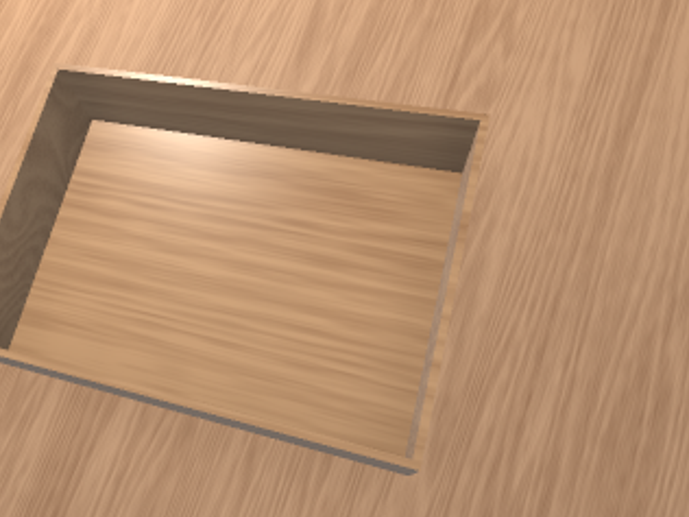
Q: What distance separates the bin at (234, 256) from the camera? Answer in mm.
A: 462 mm
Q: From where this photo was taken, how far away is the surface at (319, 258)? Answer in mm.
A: 461 mm
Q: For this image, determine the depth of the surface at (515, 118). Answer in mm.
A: 501 mm
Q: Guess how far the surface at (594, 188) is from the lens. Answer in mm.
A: 481 mm
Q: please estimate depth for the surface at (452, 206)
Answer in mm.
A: 474 mm
